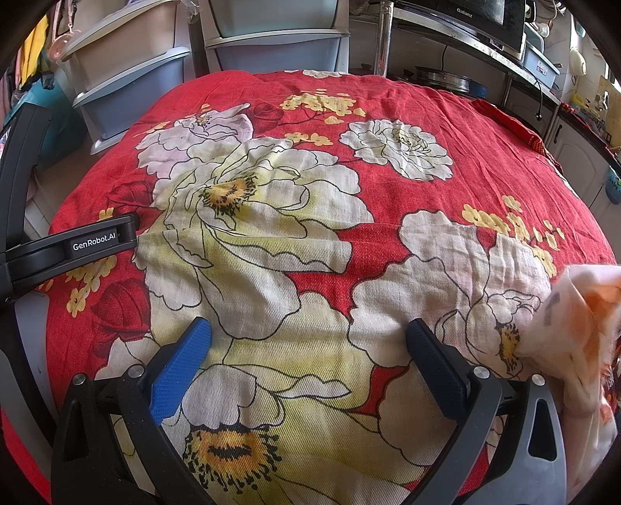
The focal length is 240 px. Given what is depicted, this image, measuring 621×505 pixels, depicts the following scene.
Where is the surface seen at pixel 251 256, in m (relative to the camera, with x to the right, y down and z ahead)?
(-0.029, 0.000, 0.117)

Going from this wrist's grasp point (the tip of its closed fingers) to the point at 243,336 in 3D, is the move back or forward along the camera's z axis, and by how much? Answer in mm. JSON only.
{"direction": "back", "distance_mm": 29}

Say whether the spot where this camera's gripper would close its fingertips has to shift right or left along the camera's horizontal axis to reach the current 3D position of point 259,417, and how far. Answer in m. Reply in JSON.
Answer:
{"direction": "left", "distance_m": 0.022}

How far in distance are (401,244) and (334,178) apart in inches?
2.48

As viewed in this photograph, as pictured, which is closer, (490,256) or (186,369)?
(186,369)

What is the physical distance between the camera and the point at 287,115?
213 millimetres

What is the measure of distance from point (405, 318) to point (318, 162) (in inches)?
4.75

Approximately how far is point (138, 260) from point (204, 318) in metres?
0.06

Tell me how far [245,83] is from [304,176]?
30.0 centimetres

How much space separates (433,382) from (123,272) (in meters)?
0.17

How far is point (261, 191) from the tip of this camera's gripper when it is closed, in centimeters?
8.2

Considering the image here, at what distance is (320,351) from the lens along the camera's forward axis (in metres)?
0.10

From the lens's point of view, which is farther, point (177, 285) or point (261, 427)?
point (177, 285)

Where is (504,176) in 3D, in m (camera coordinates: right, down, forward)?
(0.215, -0.088, 0.185)

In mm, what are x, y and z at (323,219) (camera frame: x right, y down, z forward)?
(8, -20, 130)

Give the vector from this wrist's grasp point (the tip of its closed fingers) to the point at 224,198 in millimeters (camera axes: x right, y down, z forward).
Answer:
(-52, -71, 5)

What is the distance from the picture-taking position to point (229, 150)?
0.18 meters

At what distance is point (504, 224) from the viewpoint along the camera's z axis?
143 millimetres

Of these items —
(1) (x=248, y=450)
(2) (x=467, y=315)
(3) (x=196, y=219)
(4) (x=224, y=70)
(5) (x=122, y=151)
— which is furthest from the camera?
(4) (x=224, y=70)

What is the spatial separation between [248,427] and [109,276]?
11.9 centimetres

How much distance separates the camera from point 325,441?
0.253ft

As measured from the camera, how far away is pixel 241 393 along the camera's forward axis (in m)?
0.09

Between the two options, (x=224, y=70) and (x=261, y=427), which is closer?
(x=261, y=427)

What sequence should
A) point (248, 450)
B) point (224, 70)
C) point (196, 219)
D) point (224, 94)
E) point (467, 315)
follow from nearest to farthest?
point (248, 450)
point (467, 315)
point (196, 219)
point (224, 94)
point (224, 70)

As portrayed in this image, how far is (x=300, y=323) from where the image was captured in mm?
102

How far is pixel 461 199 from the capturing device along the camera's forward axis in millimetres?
155

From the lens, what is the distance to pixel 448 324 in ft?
0.34
